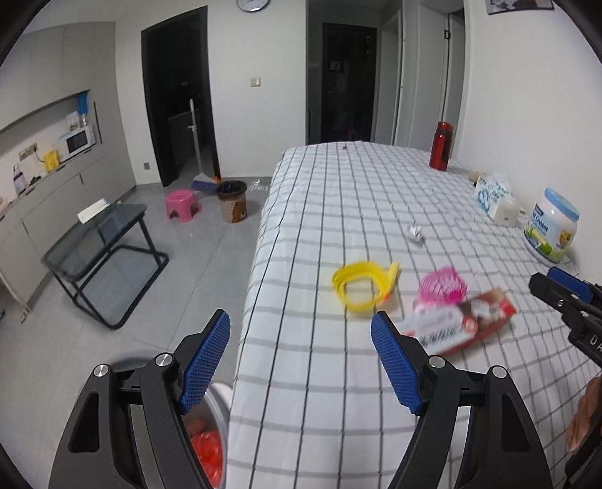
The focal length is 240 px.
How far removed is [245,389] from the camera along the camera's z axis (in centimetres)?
20.6

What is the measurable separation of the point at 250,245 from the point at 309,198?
44.66 inches

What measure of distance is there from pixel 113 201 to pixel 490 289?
10.229 feet

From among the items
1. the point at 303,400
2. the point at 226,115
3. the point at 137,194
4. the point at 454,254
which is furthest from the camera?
the point at 137,194

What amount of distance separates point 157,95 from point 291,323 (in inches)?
114.51

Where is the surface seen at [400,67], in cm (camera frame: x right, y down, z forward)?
(101.6, -183.2, 176.1)

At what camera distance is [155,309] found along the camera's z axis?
3.723 feet

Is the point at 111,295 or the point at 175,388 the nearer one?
the point at 175,388

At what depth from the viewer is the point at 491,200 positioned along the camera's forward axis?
479 mm

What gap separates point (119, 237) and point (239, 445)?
127.5 cm

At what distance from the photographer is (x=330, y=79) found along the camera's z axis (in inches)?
110.06

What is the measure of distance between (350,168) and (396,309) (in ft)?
1.690

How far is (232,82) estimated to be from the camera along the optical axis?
175.5cm

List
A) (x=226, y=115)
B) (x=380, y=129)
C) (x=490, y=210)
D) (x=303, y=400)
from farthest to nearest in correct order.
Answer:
(x=380, y=129) > (x=226, y=115) > (x=490, y=210) > (x=303, y=400)

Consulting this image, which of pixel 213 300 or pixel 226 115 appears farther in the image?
pixel 226 115

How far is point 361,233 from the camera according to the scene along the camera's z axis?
419 mm

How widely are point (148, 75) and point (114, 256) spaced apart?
1.928 m

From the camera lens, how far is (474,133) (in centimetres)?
87.5

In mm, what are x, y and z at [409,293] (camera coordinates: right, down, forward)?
(154, 69, 307)

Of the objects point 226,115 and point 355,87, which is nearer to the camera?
point 226,115

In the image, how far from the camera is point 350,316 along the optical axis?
282mm

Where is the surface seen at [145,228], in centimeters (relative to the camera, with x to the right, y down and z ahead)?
(-93.5, -10.3, 119.6)

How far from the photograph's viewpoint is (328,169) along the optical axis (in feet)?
2.207
